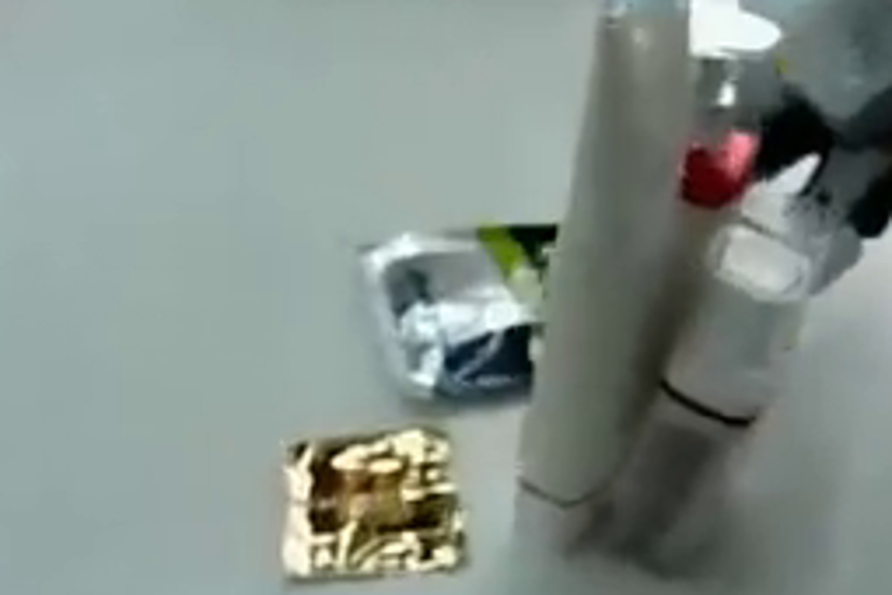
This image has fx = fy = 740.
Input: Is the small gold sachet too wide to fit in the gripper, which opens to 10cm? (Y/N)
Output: N
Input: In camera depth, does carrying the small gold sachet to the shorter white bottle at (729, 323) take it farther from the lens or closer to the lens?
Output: Closer
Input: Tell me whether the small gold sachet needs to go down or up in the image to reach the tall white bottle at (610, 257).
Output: Up
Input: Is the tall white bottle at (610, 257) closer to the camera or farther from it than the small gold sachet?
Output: Closer
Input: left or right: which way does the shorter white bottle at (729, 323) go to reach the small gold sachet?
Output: Left
